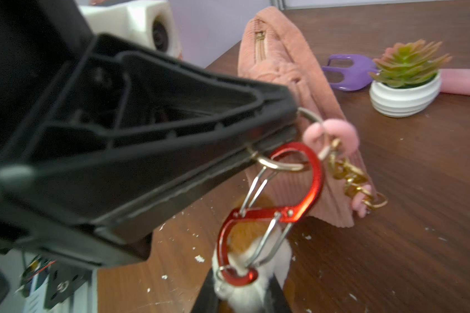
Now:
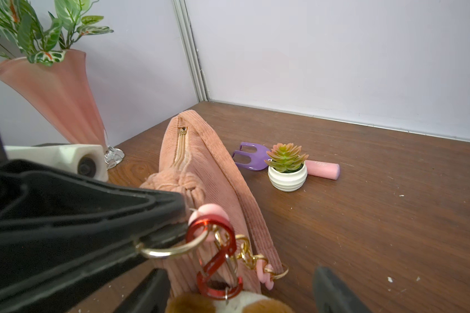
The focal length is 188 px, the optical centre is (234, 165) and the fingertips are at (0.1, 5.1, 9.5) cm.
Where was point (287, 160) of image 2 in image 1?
[408, 69]
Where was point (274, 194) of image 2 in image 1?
[375, 121]
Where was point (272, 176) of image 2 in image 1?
[376, 96]
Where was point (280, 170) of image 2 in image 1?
[393, 86]
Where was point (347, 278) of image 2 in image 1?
out of view
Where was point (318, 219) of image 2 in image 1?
[447, 155]
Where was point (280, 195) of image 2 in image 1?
[385, 122]
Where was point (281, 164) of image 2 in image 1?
[396, 75]
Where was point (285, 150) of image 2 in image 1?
[408, 53]
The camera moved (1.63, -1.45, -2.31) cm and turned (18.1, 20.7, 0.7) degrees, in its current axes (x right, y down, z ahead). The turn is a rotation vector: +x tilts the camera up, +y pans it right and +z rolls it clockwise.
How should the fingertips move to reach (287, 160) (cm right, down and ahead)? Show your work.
In image 1: (408, 69)
Lens distortion: small, but non-square pixels can throw off triangulation
Depth ≈ 29.7 cm
Right of the camera = (x − centre x) × depth ÷ focal length = (287 − 234) × 29.7 ÷ 188 = 8.4 cm
Down from the camera = (y − centre y) × depth ÷ focal length = (160 − 165) × 29.7 ÷ 188 = -0.8 cm
From the fingertips = (right, down, depth) − fingertips = (8.4, -0.8, 29.7) − (0.1, 5.1, 9.5) = (8.3, -5.9, 20.2) cm
Would closing now pinch that exact spot? no
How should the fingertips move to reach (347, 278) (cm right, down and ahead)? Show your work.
In image 1: out of view, so can't triangulate
Depth ≈ 20.9 cm
Right of the camera ≈ 12.5 cm
Down from the camera ≈ 11.7 cm
From the fingertips = (right, down, depth) − fingertips = (12.5, 11.7, 20.9) − (0.1, 5.1, 9.5) = (12.4, 6.6, 11.4) cm
Would closing now pinch that exact spot? no
